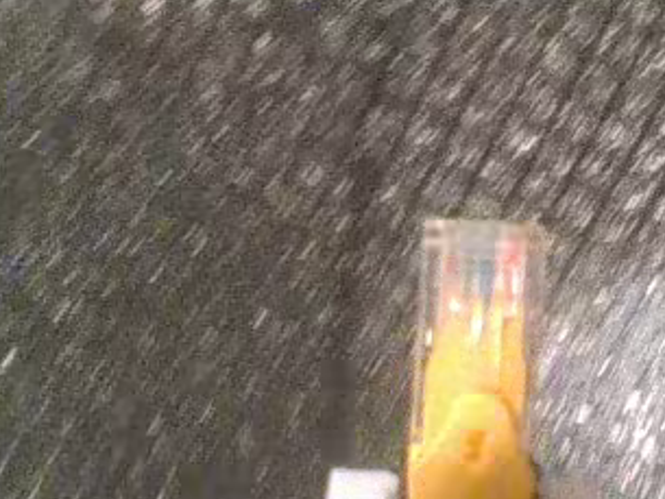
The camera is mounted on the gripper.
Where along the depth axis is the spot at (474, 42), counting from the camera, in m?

It's roughly 0.271 metres from the lens.

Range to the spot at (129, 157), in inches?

Somewhere near 11.4 inches.

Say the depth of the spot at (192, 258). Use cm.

It's 29.3 centimetres away.

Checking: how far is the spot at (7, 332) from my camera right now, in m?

Somewhere near 0.306 metres.

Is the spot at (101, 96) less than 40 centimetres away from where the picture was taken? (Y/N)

Y

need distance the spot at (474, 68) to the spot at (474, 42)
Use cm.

Just about 0.5 centimetres.

